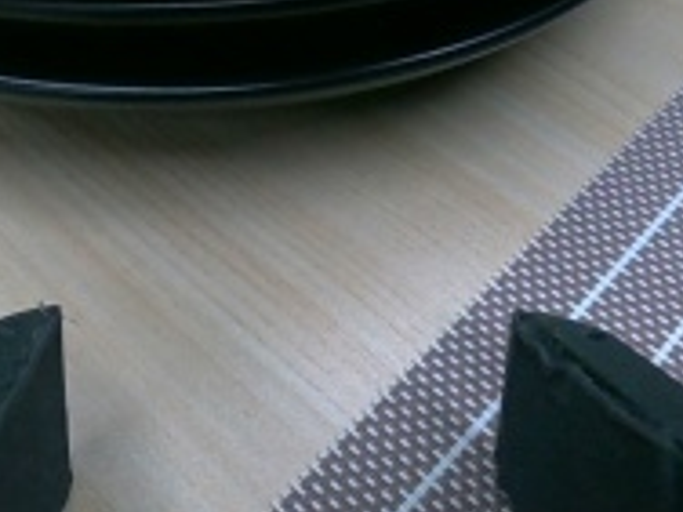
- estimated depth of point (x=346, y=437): 10.9 cm
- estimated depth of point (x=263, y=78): 10.9 cm
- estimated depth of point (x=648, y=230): 13.8 cm
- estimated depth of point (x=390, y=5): 11.3 cm
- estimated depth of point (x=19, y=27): 10.5 cm
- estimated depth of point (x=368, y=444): 10.9 cm
